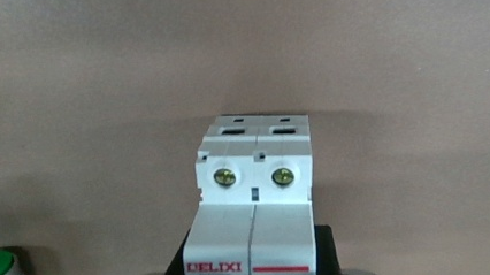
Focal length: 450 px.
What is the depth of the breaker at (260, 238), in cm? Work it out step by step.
Physical span ≈ 3.5 cm
Edges: (188, 238), (314, 238)
Span in the image = 314 − 188 = 126 px
Depth = focal length × physical span / span in the image = 450 × 3.5 / 126 = 12.5 cm
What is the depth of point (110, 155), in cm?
18.5
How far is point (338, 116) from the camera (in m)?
0.176
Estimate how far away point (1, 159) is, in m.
0.188
